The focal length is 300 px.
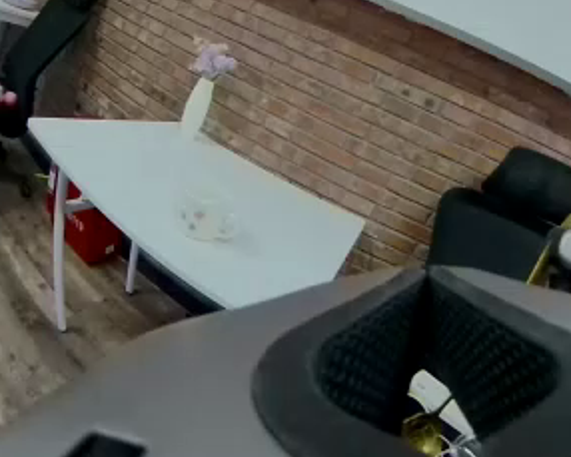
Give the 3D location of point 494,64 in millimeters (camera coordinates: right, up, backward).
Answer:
(640, 503, -700)

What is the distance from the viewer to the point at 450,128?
834 mm

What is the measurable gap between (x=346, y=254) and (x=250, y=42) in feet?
2.735

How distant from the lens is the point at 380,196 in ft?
3.296

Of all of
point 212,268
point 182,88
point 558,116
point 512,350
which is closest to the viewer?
point 512,350

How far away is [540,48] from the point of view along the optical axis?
1.725 ft

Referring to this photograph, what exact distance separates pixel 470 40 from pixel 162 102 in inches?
48.77

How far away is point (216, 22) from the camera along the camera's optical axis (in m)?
1.084

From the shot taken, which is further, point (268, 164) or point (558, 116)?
point (268, 164)

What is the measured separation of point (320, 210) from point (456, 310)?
92.6cm

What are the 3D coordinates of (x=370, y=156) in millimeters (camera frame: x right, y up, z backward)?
(272, 232, -975)

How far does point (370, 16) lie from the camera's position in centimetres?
82.6

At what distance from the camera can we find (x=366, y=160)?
98.5 centimetres

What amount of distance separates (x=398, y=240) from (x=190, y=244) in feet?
2.223

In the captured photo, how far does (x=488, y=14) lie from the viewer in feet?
1.835

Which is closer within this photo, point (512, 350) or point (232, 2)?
point (512, 350)

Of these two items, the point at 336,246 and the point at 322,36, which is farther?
the point at 322,36

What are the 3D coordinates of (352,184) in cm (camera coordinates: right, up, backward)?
(22.0, 14.4, -103.1)

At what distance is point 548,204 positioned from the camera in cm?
63.6

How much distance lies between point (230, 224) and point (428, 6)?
0.773 m

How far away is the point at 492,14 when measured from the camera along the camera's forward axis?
21.81 inches

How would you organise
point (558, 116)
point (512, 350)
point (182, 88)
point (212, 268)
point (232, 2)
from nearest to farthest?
point (512, 350) < point (212, 268) < point (558, 116) < point (232, 2) < point (182, 88)

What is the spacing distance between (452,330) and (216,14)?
4.419 feet
